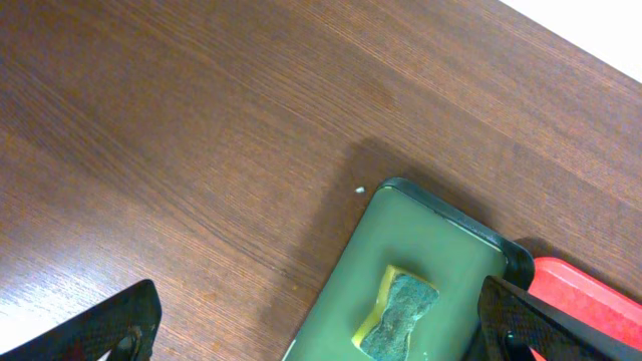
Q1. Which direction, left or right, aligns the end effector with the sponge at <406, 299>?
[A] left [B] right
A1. [B] right

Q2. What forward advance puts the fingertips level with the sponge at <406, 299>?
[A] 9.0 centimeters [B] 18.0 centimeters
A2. [B] 18.0 centimeters

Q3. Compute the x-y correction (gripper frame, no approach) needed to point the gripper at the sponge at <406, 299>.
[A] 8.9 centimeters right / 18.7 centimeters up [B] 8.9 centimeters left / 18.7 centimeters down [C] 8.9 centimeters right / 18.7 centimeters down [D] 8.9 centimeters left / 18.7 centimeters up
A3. [C] 8.9 centimeters right / 18.7 centimeters down

